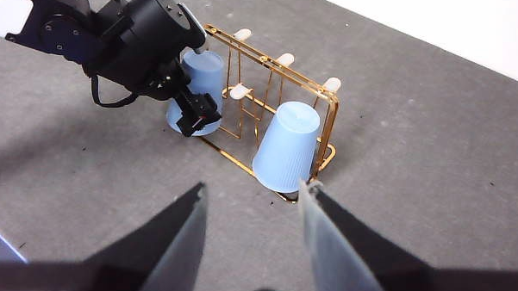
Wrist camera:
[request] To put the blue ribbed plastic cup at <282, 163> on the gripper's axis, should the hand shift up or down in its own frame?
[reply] Down.
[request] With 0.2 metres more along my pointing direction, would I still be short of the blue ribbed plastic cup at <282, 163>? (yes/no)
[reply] Yes.
